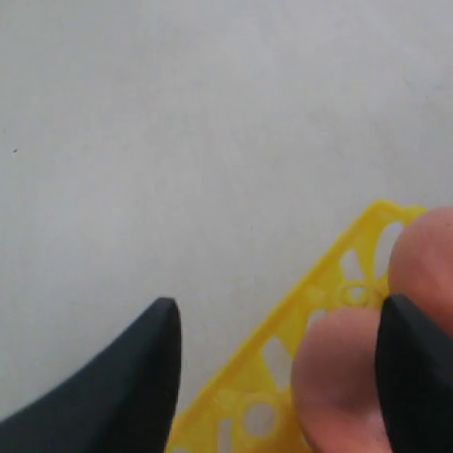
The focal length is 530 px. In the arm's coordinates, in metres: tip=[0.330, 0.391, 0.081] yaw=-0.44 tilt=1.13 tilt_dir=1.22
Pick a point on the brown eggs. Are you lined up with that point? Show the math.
Brown eggs: at (338, 387)
Where the gripper would land if lowered vertically: (291, 398)
Gap right in the image: about 0.012 m
Gap up in the image: about 0.000 m
Image right, in the arm's axes = (cos(yaw), sin(yaw)) = (cos(-0.44), sin(-0.44)) = (0.905, -0.426)
Image up, in the arm's axes = (-sin(yaw), cos(yaw)) = (0.426, 0.905)
Move = gap right * image right + gap up * image up = 0.012 * (0.905, -0.426) + 0.000 * (0.426, 0.905) = (0.011, -0.005) m
Target = tip + move = (0.330, 0.391) + (0.011, -0.005) = (0.341, 0.386) m
Distance to move = sqrt(0.011^2 + (-0.005)^2) = 0.012 m
Lined up (within 0.02 m)? 0.012 < 0.02, so yes
